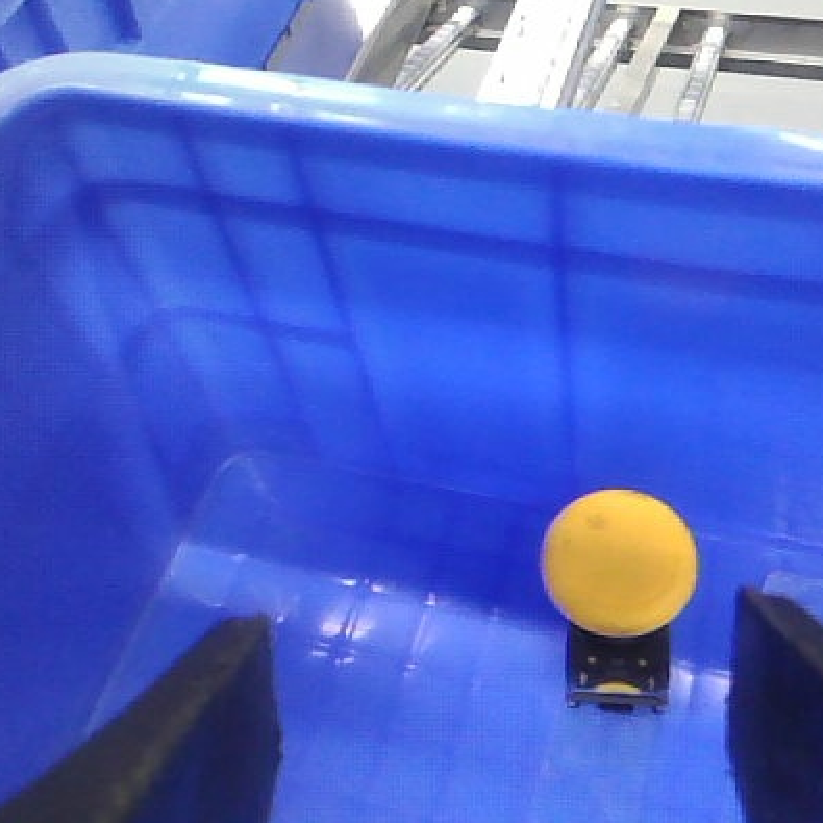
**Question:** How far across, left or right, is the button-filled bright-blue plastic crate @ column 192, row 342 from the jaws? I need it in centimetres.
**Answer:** 9.5 centimetres left

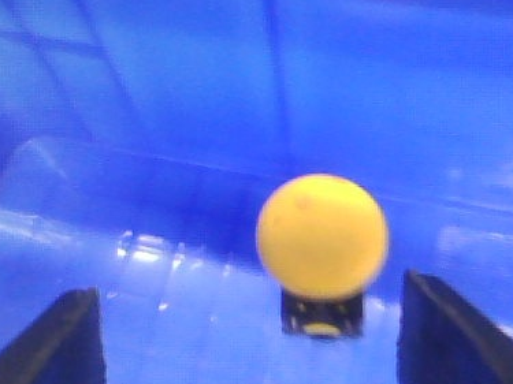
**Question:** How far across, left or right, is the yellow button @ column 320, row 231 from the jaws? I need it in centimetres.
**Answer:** 2.1 centimetres right

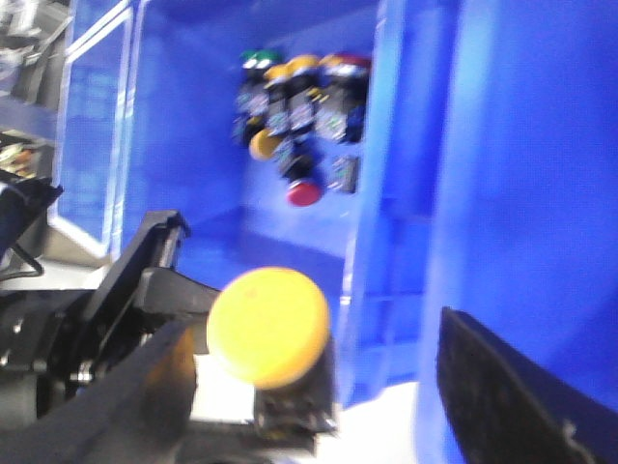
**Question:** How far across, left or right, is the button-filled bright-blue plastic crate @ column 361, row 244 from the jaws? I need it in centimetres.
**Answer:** 2.4 centimetres right

